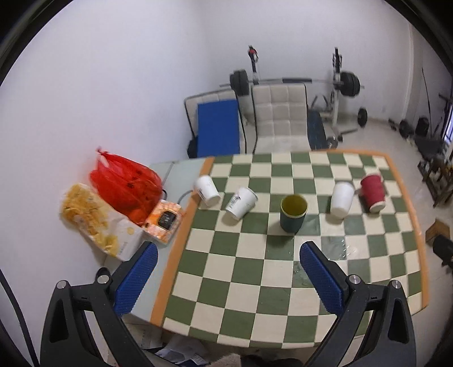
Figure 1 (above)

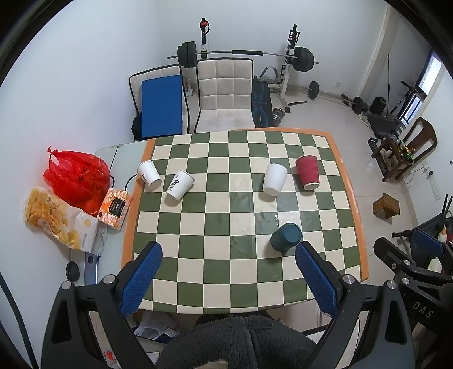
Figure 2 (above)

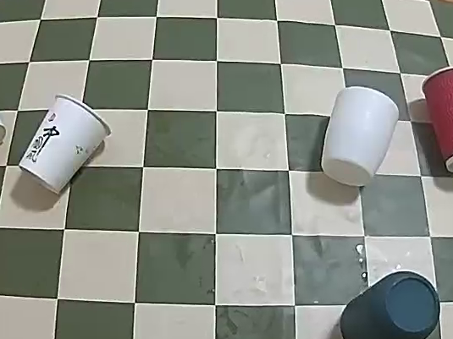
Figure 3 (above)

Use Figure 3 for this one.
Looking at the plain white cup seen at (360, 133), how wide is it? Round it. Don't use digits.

three inches

